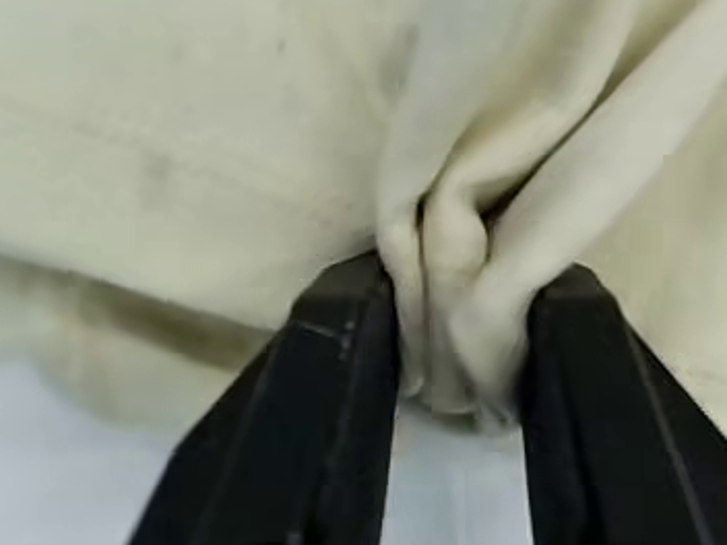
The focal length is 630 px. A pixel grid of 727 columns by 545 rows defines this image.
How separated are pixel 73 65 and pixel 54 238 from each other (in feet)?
0.079

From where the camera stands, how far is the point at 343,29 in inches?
3.53

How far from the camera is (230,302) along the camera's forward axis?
0.299 feet

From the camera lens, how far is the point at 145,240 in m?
0.091

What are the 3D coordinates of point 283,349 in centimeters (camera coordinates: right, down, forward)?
(-0.8, 0.8, 7.0)

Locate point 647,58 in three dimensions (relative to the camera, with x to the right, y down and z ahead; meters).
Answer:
(0.040, -0.030, 0.081)

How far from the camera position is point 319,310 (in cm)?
7.2

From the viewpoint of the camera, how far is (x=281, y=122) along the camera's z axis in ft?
0.296

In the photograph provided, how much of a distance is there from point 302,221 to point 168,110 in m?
0.024

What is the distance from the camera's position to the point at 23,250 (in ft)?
0.299

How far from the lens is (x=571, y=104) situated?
0.080 m

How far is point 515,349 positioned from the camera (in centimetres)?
7.5

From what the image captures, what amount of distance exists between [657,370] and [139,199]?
7.0cm

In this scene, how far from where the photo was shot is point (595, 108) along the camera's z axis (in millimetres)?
82

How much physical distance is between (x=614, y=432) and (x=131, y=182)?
0.070 meters

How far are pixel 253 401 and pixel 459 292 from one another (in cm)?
2.8

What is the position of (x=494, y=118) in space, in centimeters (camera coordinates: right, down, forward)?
(1.8, -2.1, 8.2)
